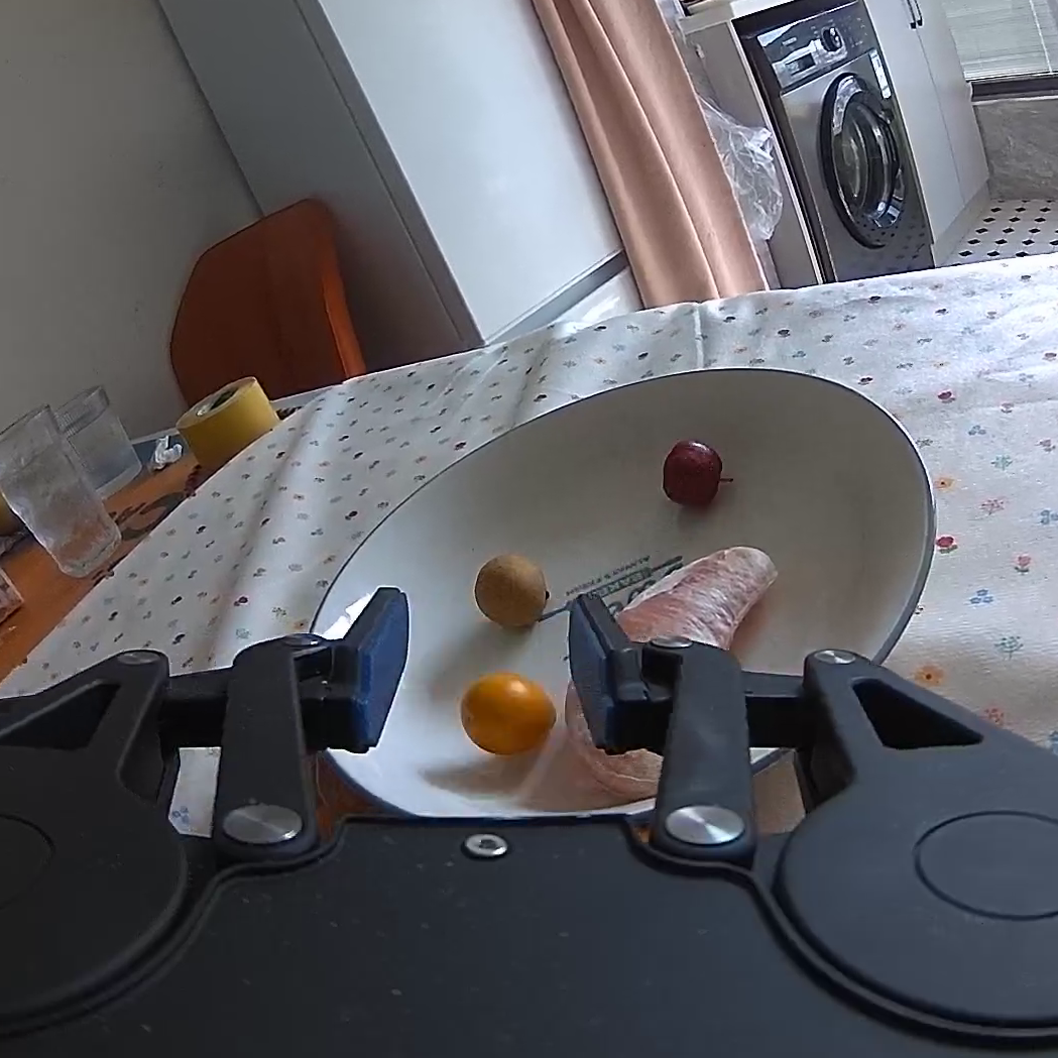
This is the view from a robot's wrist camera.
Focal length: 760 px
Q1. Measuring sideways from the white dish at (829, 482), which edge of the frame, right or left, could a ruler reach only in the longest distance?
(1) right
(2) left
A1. (2)

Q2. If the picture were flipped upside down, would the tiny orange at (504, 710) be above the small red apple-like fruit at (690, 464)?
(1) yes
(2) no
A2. (1)

